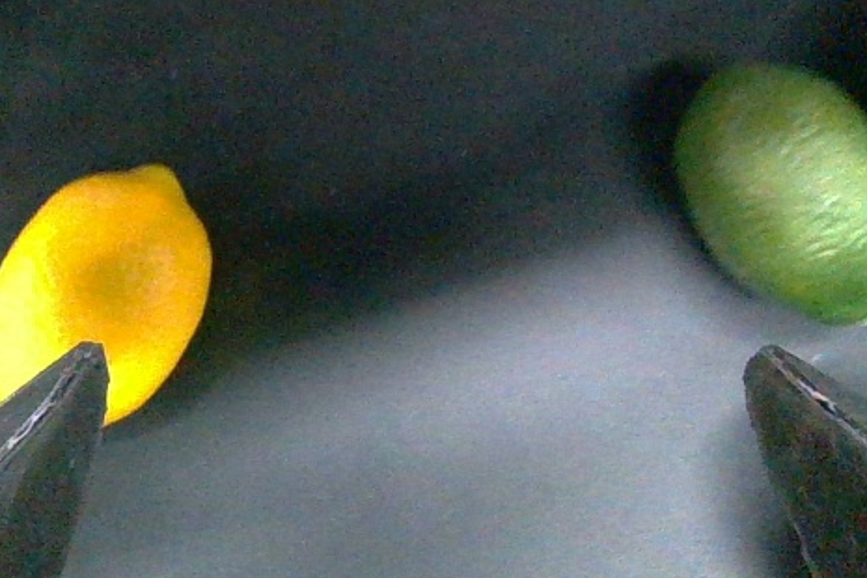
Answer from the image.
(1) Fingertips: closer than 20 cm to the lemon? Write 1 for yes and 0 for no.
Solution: 1
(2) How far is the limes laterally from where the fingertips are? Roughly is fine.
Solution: 12 cm right
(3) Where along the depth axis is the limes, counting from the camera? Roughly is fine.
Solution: 21 cm
